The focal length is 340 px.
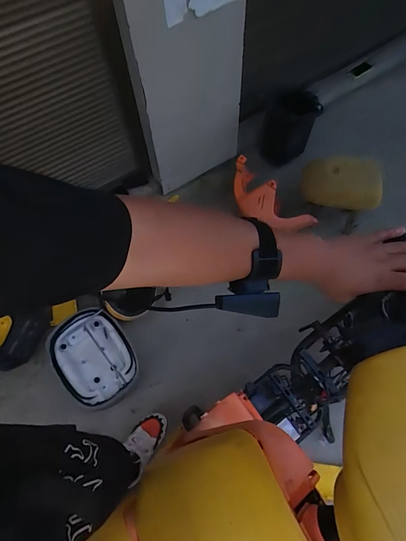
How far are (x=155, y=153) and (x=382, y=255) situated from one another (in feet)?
3.791

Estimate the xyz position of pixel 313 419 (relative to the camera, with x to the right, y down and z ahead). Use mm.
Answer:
(330, 447, 1014)

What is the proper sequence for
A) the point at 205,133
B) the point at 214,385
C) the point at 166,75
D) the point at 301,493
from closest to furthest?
the point at 301,493 < the point at 166,75 < the point at 214,385 < the point at 205,133

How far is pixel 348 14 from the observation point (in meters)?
1.346

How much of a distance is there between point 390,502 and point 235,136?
1.440m

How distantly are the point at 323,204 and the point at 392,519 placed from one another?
1335 mm

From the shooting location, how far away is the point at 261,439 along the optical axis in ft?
1.482

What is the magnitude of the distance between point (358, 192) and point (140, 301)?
39.32 inches

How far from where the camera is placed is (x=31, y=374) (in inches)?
48.52

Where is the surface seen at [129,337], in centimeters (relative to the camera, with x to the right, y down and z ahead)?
(-28.3, 25.8, 130.8)

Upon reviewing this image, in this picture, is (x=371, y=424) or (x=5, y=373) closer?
(x=371, y=424)

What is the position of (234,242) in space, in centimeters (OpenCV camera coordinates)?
(3.2, -2.9, 35.1)

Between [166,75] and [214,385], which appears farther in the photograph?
[214,385]

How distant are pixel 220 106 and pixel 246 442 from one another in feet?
3.781

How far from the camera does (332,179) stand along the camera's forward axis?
1444mm

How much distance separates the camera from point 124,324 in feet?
4.340

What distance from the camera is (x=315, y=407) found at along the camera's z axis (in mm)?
1021

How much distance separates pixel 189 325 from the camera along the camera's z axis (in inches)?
51.93

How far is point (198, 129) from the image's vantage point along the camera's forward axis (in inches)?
52.23

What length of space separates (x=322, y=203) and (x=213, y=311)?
0.671 m

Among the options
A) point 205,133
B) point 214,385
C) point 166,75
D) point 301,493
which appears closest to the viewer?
point 301,493

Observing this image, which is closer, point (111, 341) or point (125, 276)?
point (125, 276)

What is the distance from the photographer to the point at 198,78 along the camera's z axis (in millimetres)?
1104
